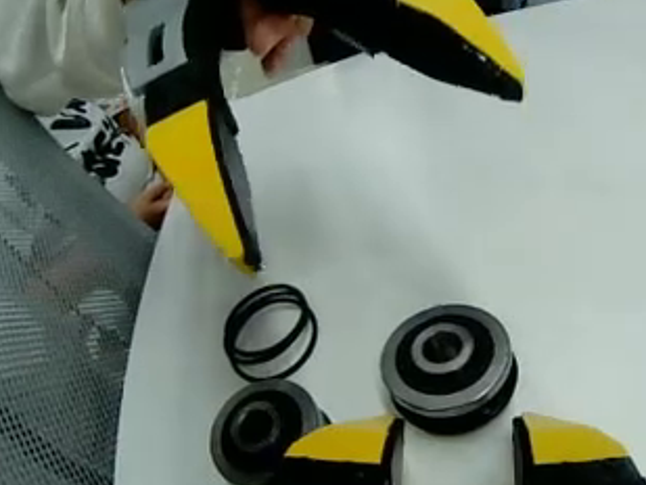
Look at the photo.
Measured from the camera, the spot at pixel (377,373) is 16 cm away.
The 3D distance between the spot at pixel (377,373) and the spot at pixel (126,195) comes to 73 cm.
The estimated distance from the spot at pixel (279,103) to the spot at pixel (471,128) is 27 cm.
The camera is separated from the spot at pixel (486,350) by 12 cm.
The depth of the spot at pixel (502,15) is 53 cm.
The spot at pixel (126,195) is at a depth of 76 cm.
From the lens, the spot at pixel (471,128) is about 28 cm away.
